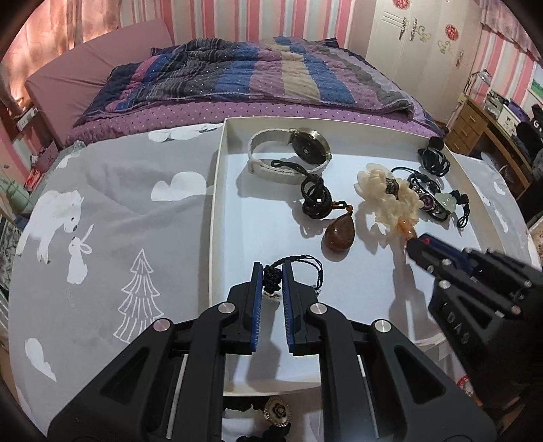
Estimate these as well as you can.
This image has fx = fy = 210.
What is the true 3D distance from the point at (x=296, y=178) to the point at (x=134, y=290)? approximately 16.8cm
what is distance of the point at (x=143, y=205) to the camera approximately 17.7cm
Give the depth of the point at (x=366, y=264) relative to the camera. approximately 15.8cm
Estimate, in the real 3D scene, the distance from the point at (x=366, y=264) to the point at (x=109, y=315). approximately 21.7cm
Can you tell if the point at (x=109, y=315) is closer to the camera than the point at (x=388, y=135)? yes
